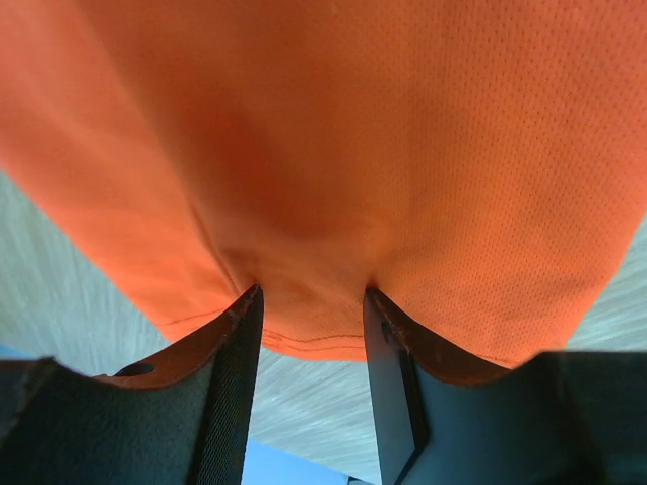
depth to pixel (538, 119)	89 millimeters.
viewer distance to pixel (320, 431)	365 millimeters.
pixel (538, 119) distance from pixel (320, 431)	346 millimeters.
